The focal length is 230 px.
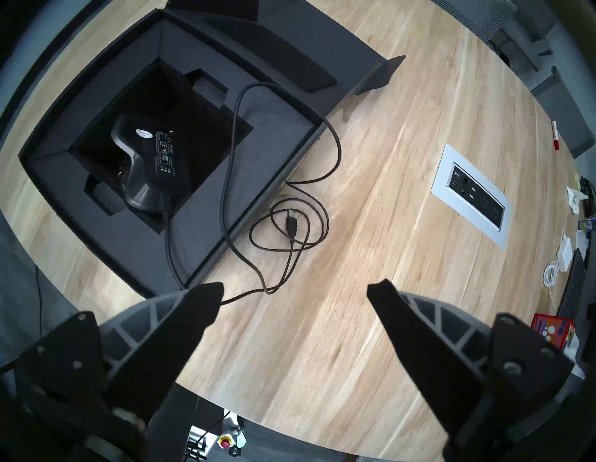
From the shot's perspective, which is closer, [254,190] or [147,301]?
[147,301]

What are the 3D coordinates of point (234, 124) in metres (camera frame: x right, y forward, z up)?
(-0.052, 0.187, 0.085)

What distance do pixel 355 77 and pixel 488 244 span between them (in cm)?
43.1

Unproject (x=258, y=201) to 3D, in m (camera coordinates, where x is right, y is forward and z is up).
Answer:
(-0.030, 0.185, 0.020)

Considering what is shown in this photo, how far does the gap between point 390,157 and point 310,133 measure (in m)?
0.243

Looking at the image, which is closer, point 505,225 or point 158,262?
point 158,262

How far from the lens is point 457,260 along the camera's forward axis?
0.404m

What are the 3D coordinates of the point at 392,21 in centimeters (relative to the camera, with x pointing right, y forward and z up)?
(22.4, 43.3, 46.9)

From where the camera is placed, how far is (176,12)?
0.625 ft

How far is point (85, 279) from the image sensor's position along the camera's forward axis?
10.99 inches

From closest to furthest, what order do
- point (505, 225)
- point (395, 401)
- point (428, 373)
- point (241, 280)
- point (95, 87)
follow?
point (428, 373)
point (95, 87)
point (241, 280)
point (395, 401)
point (505, 225)

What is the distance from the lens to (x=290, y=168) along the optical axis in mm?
193

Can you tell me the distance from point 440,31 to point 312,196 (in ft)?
1.941

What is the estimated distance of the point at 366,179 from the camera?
0.377 metres

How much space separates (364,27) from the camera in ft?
1.356

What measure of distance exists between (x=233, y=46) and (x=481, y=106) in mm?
588

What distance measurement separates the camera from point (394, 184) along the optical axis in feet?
1.272

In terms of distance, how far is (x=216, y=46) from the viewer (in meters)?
0.195

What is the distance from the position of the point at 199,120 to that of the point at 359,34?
0.399 m

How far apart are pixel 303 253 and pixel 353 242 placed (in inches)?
3.40

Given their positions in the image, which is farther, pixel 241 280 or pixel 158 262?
pixel 241 280

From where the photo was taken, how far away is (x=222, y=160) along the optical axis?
19.5 centimetres

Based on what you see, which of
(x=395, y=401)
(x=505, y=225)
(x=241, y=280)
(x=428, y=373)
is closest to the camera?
(x=428, y=373)
